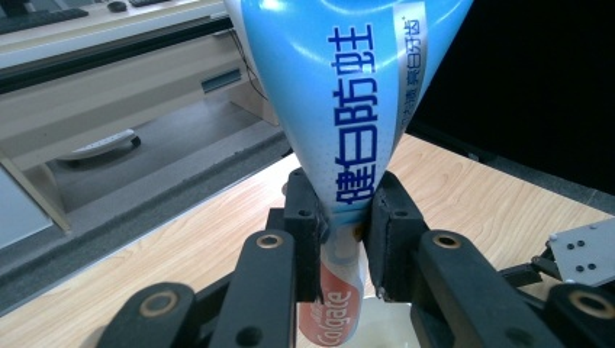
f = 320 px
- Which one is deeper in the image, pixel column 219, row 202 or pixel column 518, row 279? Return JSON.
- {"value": "pixel column 219, row 202"}
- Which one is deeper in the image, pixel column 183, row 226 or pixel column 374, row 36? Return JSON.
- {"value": "pixel column 183, row 226"}
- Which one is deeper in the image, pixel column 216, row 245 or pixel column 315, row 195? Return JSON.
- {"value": "pixel column 216, row 245"}
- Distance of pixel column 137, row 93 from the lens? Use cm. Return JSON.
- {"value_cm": 131.3}
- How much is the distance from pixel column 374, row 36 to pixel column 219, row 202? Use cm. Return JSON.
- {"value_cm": 47.9}
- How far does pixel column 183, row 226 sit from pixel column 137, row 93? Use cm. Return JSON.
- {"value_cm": 107.3}
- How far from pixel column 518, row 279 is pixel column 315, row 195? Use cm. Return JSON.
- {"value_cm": 33.4}
